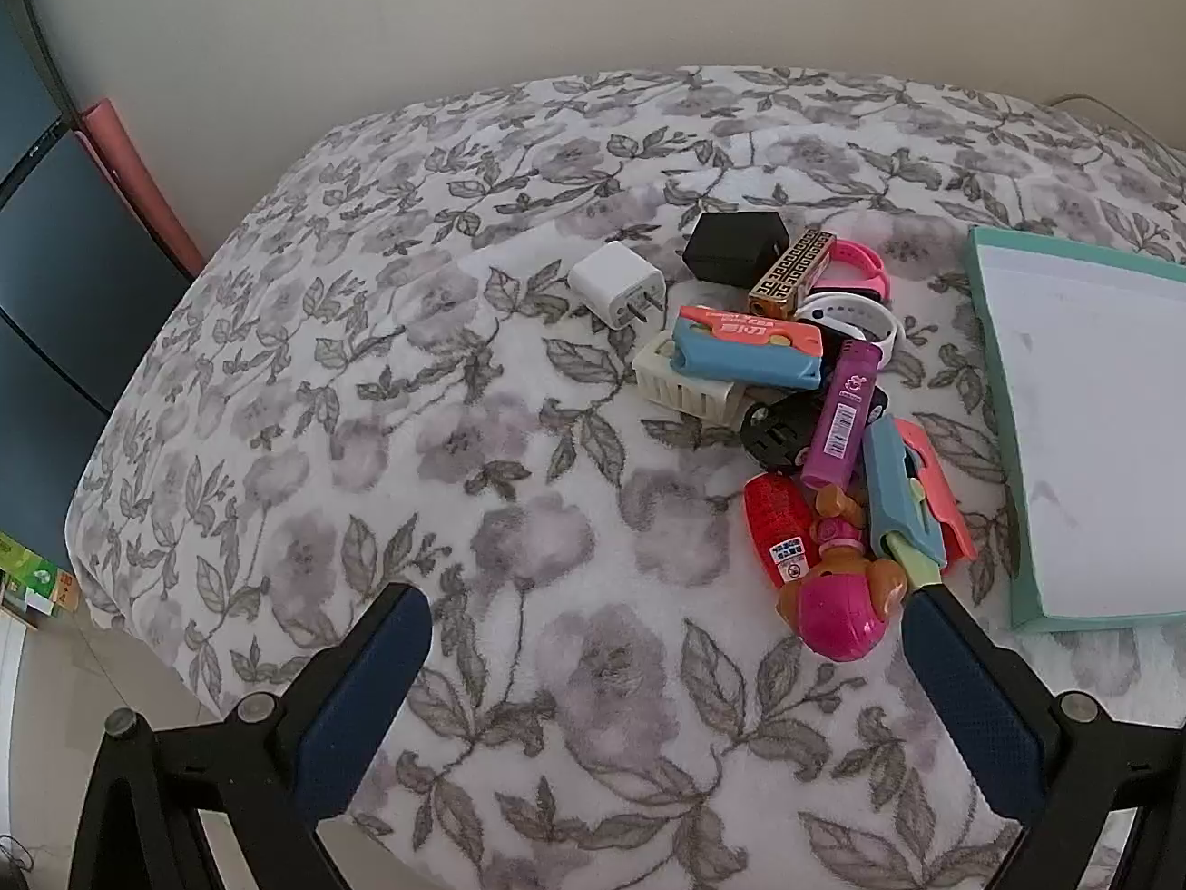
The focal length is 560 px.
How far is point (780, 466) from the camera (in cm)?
22.9
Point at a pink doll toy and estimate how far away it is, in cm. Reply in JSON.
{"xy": [839, 605], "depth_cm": 17.6}
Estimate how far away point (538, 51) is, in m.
0.55
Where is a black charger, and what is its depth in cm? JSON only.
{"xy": [735, 246], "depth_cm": 30.1}
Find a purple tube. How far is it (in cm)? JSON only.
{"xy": [841, 414], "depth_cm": 22.7}
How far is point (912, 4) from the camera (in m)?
0.40
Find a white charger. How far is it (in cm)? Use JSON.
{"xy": [617, 282], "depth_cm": 30.8}
